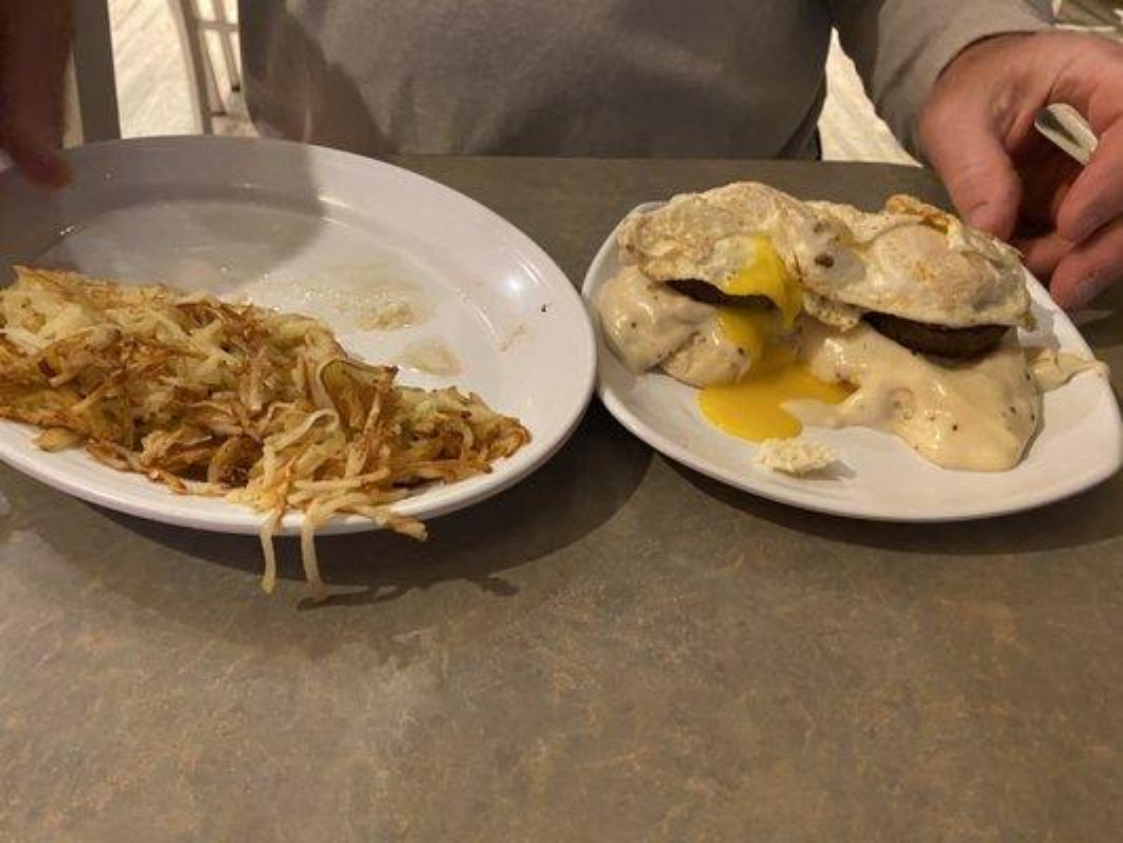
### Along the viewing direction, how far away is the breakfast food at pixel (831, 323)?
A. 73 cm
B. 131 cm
A

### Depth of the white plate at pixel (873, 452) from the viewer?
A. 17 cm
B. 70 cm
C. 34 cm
B

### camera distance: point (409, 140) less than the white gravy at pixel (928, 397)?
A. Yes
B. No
B

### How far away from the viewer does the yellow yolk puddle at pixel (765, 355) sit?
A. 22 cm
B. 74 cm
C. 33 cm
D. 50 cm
B

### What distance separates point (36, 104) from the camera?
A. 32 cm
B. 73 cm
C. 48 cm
B

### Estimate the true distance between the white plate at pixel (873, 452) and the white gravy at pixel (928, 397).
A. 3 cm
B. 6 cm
A

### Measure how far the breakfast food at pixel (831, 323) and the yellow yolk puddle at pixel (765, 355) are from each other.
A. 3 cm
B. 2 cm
A

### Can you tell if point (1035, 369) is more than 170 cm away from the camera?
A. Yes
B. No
B

